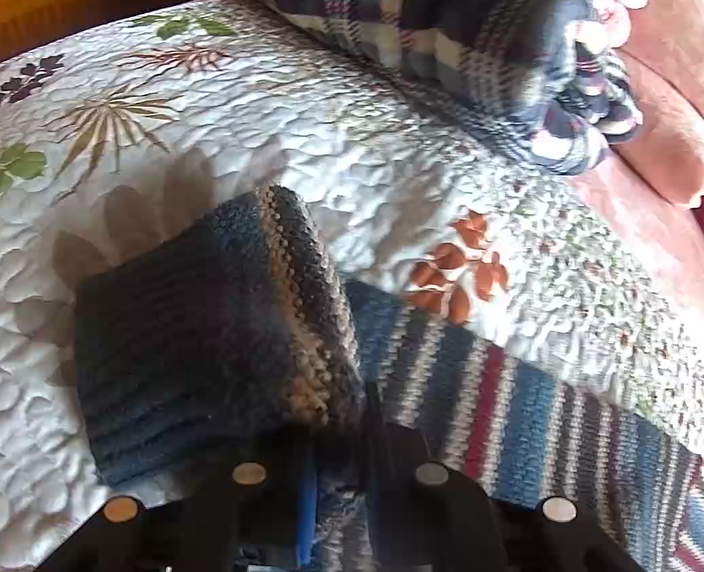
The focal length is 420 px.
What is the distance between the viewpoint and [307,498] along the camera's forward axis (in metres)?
0.075

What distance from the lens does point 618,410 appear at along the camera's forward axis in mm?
237

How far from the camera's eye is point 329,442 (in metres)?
0.105

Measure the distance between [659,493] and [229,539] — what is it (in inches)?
11.43

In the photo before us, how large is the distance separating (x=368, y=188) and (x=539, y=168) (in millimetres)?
167

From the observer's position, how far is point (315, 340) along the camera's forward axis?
0.390 feet

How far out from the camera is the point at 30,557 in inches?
3.93

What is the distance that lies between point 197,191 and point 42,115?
144 millimetres

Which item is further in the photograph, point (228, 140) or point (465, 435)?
point (228, 140)

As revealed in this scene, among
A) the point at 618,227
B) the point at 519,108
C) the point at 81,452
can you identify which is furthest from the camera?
the point at 618,227

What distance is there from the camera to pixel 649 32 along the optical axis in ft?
1.180

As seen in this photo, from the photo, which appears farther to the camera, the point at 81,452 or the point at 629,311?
the point at 629,311

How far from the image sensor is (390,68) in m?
0.281

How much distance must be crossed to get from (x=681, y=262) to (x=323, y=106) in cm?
49.5

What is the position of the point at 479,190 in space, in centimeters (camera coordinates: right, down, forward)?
(9.3, -7.0, 28.9)

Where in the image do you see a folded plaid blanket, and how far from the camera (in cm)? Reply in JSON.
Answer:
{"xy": [424, 12], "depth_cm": 22.9}

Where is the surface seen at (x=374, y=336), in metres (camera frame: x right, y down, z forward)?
(0.011, 0.024, 0.197)

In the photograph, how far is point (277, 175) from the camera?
237mm
